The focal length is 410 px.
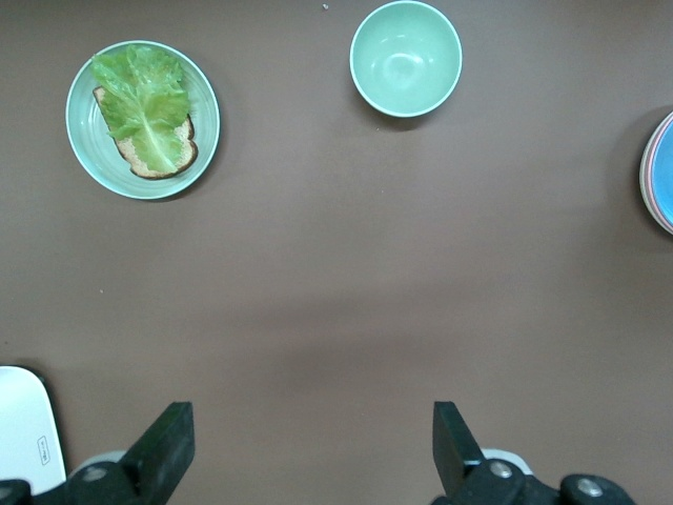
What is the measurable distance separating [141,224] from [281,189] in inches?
7.88

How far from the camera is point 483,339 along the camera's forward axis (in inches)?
22.57

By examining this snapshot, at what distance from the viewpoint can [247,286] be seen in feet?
1.862

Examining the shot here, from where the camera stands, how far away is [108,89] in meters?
0.511

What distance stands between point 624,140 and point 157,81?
61.8 cm

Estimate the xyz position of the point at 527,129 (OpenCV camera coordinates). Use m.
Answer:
(0.251, -0.170, 0.543)

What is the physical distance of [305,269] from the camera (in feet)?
1.851

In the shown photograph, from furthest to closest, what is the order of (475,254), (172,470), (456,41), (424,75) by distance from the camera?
(475,254) → (424,75) → (456,41) → (172,470)

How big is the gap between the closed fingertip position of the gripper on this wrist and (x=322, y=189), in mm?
418

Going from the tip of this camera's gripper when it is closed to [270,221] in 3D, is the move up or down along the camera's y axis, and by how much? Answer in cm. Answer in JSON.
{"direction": "up", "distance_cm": 11.1}

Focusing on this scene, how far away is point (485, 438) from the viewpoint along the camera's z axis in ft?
1.933

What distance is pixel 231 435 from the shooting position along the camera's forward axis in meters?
0.591

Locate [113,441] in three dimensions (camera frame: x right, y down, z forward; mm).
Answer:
(-334, 271, 594)

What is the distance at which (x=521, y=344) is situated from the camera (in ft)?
1.883

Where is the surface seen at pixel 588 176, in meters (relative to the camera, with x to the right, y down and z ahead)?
(0.337, -0.110, 0.549)

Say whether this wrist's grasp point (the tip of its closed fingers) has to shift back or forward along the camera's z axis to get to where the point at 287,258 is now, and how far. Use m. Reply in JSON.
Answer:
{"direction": "forward", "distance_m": 0.399}

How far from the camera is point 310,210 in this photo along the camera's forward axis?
0.556m

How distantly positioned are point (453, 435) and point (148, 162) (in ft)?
1.717

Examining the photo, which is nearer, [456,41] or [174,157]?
[456,41]

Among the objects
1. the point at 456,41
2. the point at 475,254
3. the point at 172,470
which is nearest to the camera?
the point at 172,470

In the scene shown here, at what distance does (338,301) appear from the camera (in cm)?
56.8

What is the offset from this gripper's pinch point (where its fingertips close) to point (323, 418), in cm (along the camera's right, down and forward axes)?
(-1.3, 17.1, 42.3)

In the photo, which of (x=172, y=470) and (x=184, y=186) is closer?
(x=172, y=470)

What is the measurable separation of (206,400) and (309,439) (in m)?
0.160

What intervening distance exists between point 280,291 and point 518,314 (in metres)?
0.335

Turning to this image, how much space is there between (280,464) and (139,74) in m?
0.568
